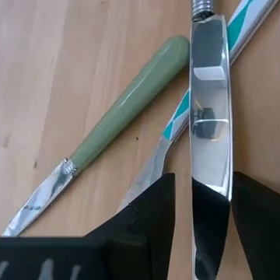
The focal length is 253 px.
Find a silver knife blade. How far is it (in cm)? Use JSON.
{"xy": [208, 140], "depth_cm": 9.7}
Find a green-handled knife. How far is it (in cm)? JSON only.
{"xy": [124, 105], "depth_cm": 13.8}
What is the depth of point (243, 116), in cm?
11.2
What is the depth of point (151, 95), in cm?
13.4
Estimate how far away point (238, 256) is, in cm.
10.4
